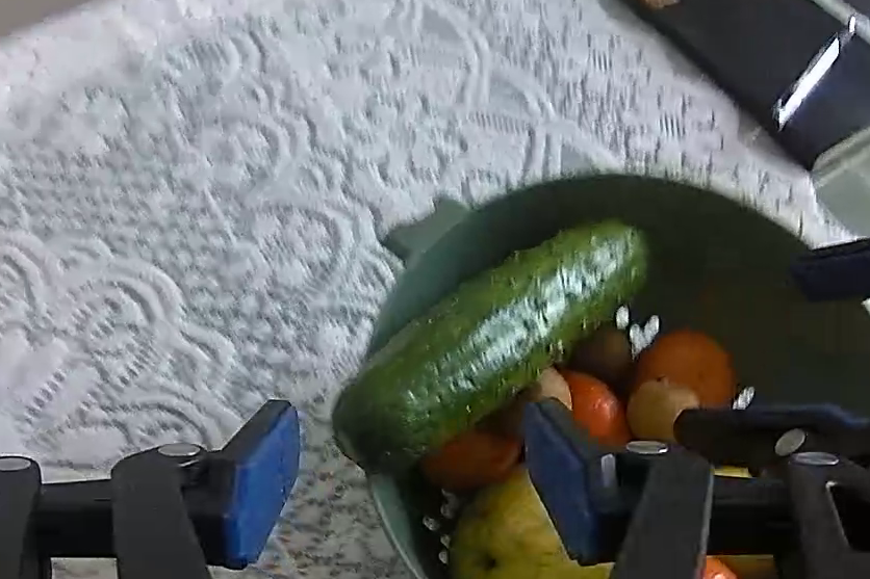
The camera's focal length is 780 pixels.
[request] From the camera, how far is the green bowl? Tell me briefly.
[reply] 30.2cm from the camera.
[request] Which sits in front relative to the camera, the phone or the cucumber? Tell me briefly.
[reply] The cucumber is closer to the camera.
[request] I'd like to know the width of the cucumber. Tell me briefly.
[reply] Just about 3.6cm.
